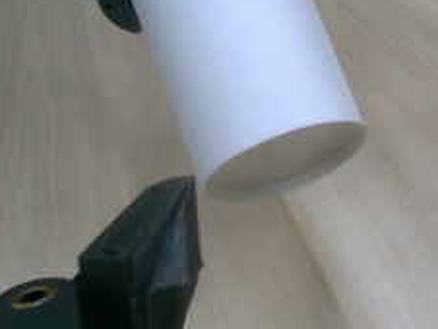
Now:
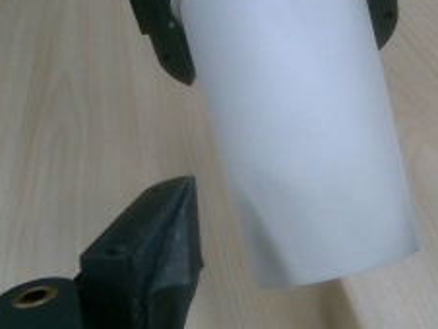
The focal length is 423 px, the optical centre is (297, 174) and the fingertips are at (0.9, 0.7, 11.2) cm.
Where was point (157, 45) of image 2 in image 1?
out of view
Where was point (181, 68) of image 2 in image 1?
[123, 16]
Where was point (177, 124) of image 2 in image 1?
[141, 102]
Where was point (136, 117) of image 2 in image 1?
[101, 99]
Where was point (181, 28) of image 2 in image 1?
out of view
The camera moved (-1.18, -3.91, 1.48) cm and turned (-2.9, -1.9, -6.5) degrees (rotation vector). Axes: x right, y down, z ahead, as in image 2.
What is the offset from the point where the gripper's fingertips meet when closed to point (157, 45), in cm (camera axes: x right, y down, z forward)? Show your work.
In image 1: out of view, so can't triangulate
Depth ≈ 13.5 cm
Right of the camera = (x - centre x) * depth / focal length = (157 - 297) * 13.5 / 423 = -4.5 cm
Down from the camera = (y - centre y) * depth / focal length = (45 - 174) * 13.5 / 423 = -4.1 cm
From the fingertips = (right, down, depth) - fingertips = (-4.5, -4.1, 13.5) - (0.9, 0.7, 11.2) = (-5.4, -4.8, 2.3) cm
Between the fingers? no
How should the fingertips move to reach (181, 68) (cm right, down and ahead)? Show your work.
In image 1: (123, 16)
Lens distortion: small
Corrected for the turn = (123, 16) rotated by (2.9, 1.9, 6.5) degrees = (156, -25)
Shift in y = -25 - 68 = -93 px
Pixels from centre = -25 - 174 = -199 px
Depth = (focal length * move down - pixels from centre * move ahead) / shift = (423 * (-3.91) - (-199) * 1.48) / (-93) = (-1653.93 - (-294.52)) / (-93) = -1359.41 / (-93) = 14.6 cm
Right of the camera = (x - centre x) * depth / focal length = (181 - 297) * 14.6 / 423 = -4.0 cm
Down from the camera = (y - centre y) * depth / focal length = (68 - 174) * 14.6 / 423 = -3.7 cm
From the fingertips = (right, down, depth) - fingertips = (-4.0, -3.7, 14.6) - (0.9, 0.7, 11.2) = (-4.9, -4.4, 3.4) cm
Between the fingers? no
